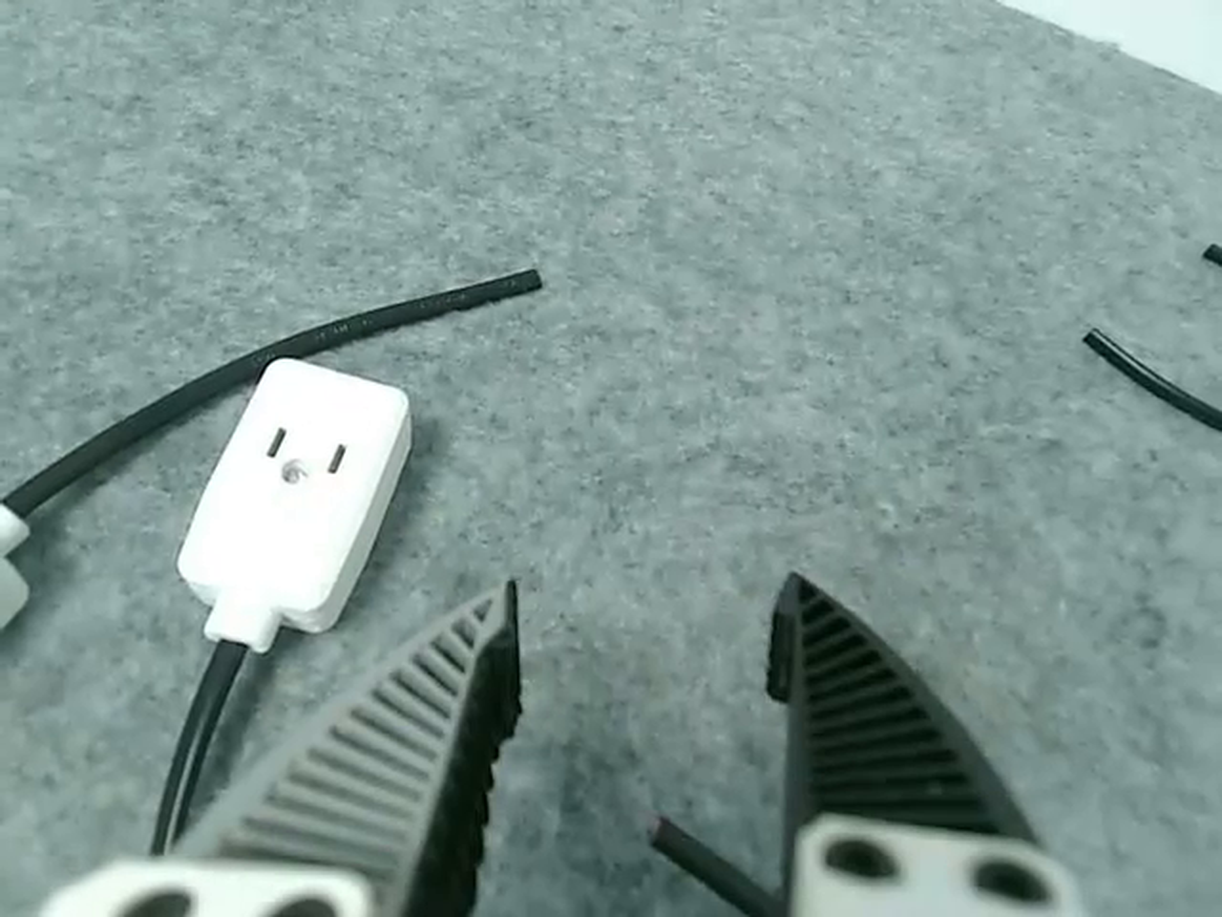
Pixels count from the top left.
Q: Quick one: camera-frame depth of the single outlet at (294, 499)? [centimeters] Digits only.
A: 15.9
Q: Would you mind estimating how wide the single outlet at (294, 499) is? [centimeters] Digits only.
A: 3.1
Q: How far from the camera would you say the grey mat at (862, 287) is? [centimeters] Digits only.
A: 24.0
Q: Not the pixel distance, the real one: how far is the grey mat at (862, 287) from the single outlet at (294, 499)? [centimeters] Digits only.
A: 16.2
